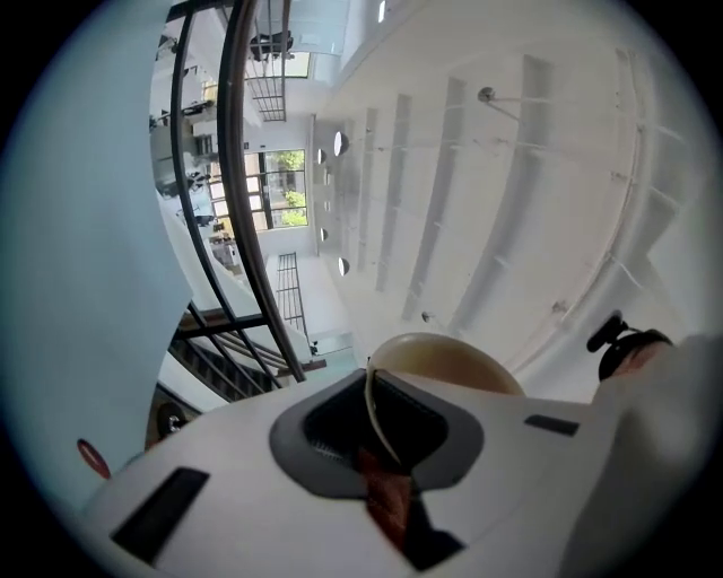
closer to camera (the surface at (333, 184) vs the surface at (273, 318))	surface at (273, 318)
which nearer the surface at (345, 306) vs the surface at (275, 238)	surface at (345, 306)
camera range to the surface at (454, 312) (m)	2.86
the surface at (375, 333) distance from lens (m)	4.75
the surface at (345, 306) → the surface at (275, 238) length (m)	4.70
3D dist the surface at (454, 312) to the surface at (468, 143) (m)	2.95
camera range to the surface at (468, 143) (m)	2.09
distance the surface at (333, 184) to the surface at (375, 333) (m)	5.71
